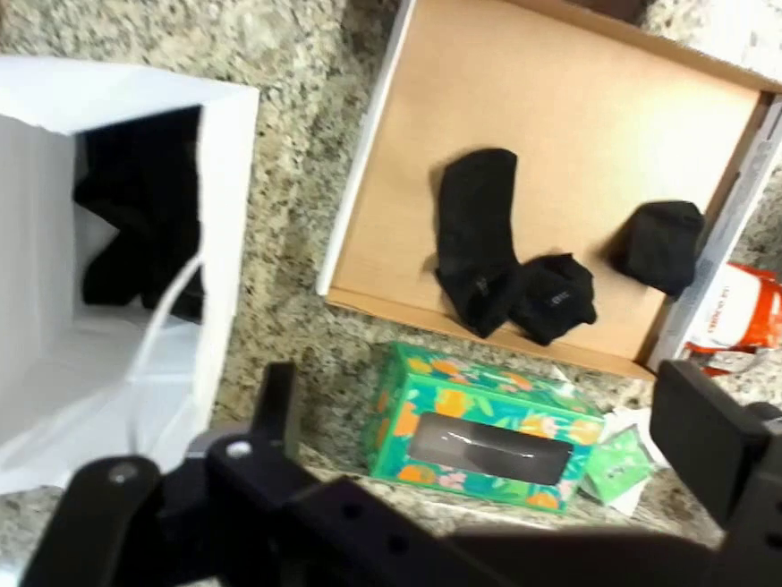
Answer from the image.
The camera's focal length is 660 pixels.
Q: How wide is the small black sock near (653, 258), for grasping purposes in inches? Round it. Answer in a sentence.
A: The breadth of the small black sock near (653, 258) is about 3 inches.
